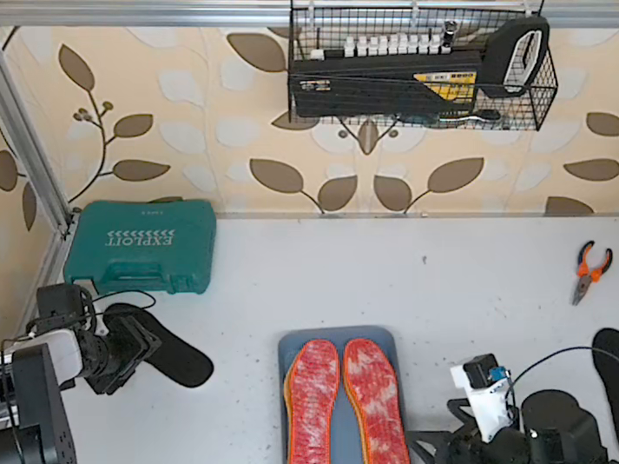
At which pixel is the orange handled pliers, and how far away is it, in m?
(586, 274), 1.131 m
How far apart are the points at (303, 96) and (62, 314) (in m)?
0.425
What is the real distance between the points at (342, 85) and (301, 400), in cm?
45.2
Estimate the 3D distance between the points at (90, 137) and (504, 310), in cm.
78.3
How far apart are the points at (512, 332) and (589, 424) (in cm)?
46.3
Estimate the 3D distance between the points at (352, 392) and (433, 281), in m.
0.270
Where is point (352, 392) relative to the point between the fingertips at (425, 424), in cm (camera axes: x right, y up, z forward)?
-8.6, 1.4, 15.6
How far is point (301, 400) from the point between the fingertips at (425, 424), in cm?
21.4
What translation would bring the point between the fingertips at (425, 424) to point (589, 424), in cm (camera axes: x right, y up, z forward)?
12.6, 4.5, -19.9
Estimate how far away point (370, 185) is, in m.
1.213
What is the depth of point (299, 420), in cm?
93.1
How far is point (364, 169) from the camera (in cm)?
118.6
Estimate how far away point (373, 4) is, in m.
0.921
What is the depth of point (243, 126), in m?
1.105
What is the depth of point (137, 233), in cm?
114.1
